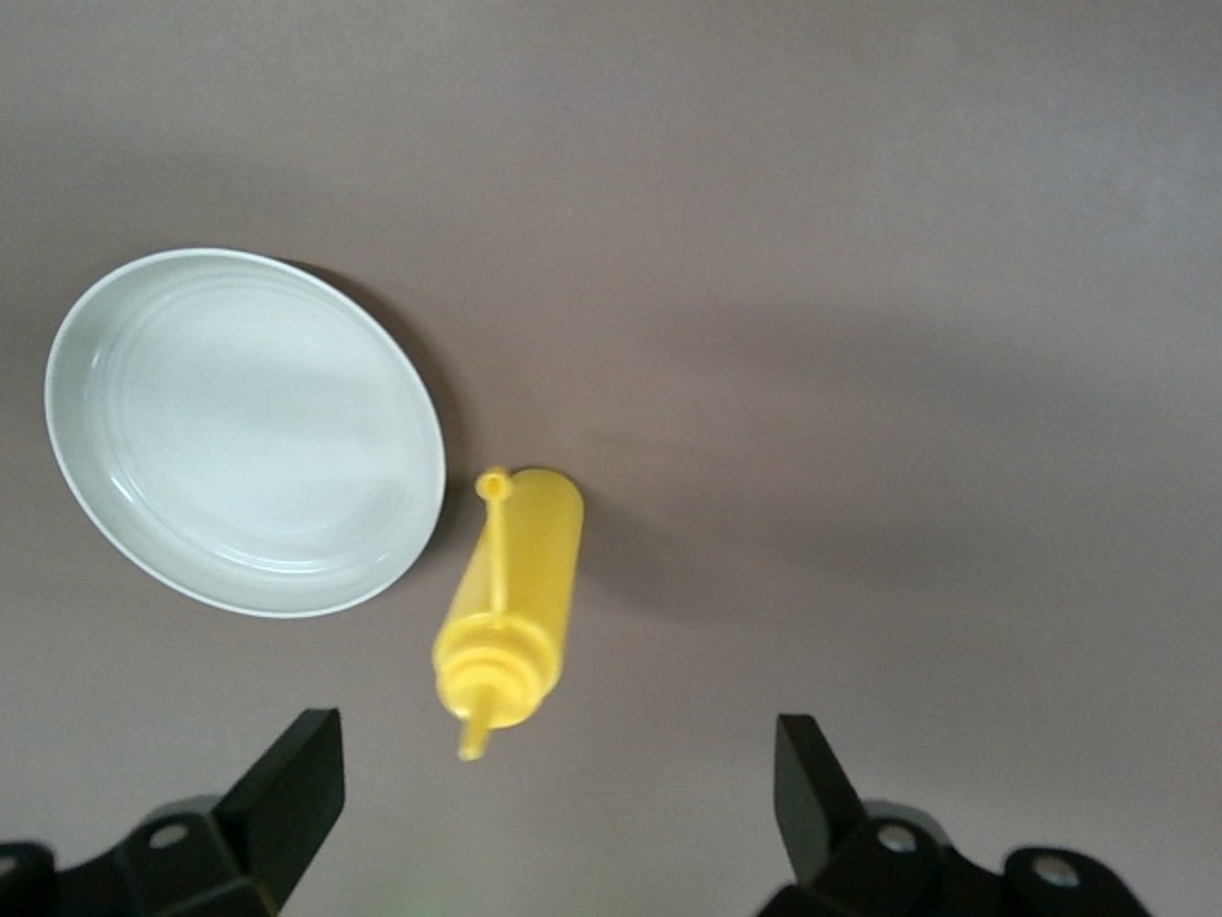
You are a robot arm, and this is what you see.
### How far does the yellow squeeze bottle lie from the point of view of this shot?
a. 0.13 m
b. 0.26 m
b.

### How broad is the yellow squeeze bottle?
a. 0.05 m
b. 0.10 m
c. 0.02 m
a.

